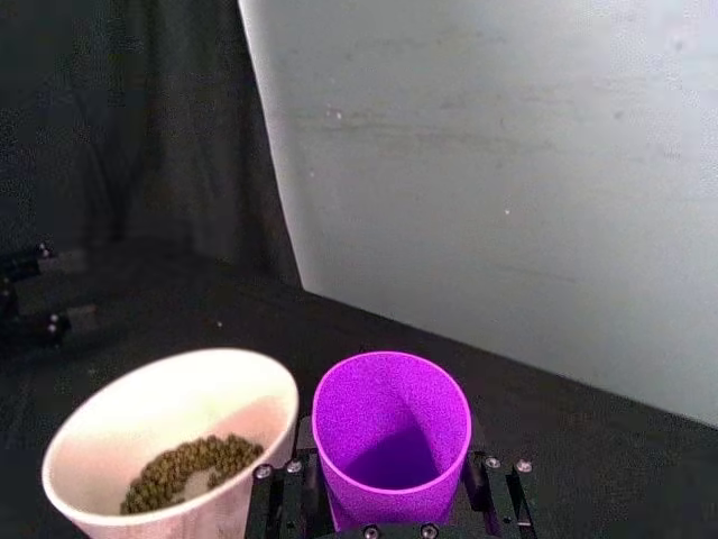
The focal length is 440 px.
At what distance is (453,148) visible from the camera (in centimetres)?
68.5

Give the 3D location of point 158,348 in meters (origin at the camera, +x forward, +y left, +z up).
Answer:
(0.468, 0.212, -0.084)

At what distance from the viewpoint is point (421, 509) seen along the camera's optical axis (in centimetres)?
12.8

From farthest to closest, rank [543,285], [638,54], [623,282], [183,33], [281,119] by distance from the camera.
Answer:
1. [281,119]
2. [183,33]
3. [543,285]
4. [623,282]
5. [638,54]

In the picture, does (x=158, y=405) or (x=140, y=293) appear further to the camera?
(x=140, y=293)

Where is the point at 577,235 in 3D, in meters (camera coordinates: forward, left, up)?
(0.614, -0.306, 0.049)

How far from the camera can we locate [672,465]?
288 mm

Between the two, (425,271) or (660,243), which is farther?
(425,271)

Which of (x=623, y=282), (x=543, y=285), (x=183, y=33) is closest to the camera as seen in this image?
(x=623, y=282)

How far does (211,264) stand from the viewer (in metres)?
0.670

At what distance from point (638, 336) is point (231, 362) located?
0.570m

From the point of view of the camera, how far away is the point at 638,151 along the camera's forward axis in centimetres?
53.1

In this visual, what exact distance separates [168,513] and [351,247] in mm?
736

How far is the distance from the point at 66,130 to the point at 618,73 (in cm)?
82.6

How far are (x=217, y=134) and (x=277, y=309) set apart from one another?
19.64 inches

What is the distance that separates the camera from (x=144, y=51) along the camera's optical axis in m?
0.776

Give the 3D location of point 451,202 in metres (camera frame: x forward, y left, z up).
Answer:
(0.722, -0.152, 0.110)

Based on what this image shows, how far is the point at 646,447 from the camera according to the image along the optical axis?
30.2 centimetres

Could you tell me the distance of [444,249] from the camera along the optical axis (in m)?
0.764

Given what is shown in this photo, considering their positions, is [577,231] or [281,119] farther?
[281,119]

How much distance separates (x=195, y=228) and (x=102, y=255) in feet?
0.663

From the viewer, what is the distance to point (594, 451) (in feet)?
0.995

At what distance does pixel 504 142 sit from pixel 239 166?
1.667ft
